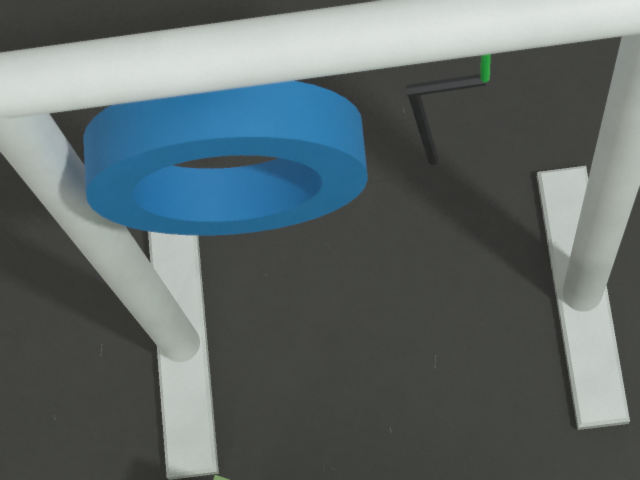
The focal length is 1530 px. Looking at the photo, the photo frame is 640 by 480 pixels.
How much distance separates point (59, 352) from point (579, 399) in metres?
0.317

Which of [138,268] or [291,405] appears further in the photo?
[291,405]

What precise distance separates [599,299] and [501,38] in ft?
1.277

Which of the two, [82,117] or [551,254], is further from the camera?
[82,117]

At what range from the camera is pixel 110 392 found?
36.66 inches

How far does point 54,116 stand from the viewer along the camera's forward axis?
99.0 centimetres

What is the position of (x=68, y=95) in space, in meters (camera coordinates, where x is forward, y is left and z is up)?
(0.541, 0.089, 0.051)

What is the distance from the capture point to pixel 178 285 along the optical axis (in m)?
0.935

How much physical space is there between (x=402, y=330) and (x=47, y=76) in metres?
0.430

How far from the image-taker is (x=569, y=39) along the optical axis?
0.537 metres

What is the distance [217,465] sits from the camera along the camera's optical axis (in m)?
0.907

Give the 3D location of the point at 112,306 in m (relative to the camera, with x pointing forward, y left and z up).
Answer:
(0.948, 0.129, -0.041)

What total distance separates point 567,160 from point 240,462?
0.901ft

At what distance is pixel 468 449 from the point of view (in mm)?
902

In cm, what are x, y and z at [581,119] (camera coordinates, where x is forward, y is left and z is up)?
(95.7, -16.4, 7.6)

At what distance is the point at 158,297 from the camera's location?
2.635ft

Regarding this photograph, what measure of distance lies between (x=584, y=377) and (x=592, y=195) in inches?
7.89

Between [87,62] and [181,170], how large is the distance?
4.57 inches

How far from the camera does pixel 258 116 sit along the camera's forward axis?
56.2 centimetres

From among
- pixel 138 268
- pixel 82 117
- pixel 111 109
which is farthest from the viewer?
pixel 82 117

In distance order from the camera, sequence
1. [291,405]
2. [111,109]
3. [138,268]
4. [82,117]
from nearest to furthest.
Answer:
[111,109] < [138,268] < [291,405] < [82,117]

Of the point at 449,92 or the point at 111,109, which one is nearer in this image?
the point at 111,109

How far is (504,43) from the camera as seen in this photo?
0.536 m
